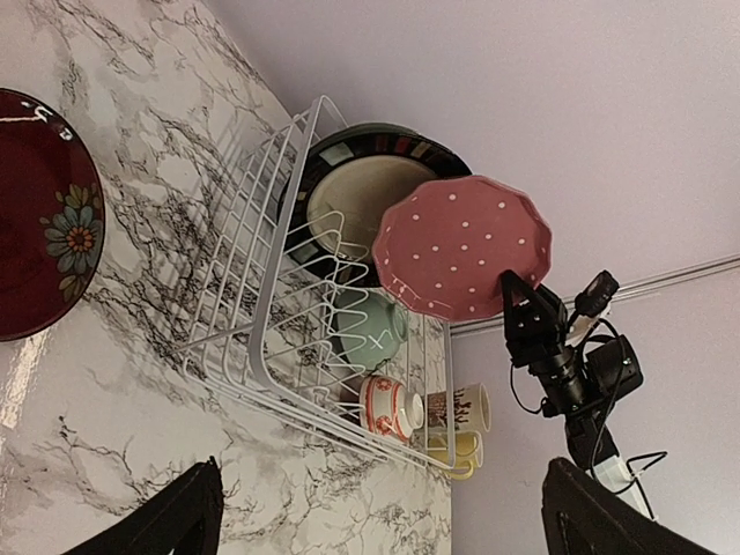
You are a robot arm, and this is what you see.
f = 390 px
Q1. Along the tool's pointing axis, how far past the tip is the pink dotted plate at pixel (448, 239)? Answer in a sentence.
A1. The approach depth from the fingertips to the pink dotted plate at pixel (448, 239) is about 34.1 centimetres.

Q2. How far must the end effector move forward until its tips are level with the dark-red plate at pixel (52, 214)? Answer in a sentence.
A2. In the pointing direction, the distance still to close between the jaws and the dark-red plate at pixel (52, 214) is 13.0 centimetres.

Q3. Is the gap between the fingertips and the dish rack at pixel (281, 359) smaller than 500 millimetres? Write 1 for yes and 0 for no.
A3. 1

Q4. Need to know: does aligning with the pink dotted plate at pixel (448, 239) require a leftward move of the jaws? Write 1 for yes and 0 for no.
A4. 0

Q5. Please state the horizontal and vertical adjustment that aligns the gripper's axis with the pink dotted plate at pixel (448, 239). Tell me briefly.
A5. Move the gripper 7.5 centimetres right and 4.3 centimetres down.

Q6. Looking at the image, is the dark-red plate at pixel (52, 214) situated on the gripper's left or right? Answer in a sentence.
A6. Relative to the gripper, the dark-red plate at pixel (52, 214) is on the left.

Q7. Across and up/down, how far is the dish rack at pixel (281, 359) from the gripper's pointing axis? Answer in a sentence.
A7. It's 10.4 centimetres left and 15.2 centimetres down in the gripper's frame.

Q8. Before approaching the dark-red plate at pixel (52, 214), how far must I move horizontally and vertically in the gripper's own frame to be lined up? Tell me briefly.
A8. Go 21.4 centimetres left and 4.9 centimetres up.

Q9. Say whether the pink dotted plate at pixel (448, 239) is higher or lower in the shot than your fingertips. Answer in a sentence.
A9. The pink dotted plate at pixel (448, 239) is higher in the shot.

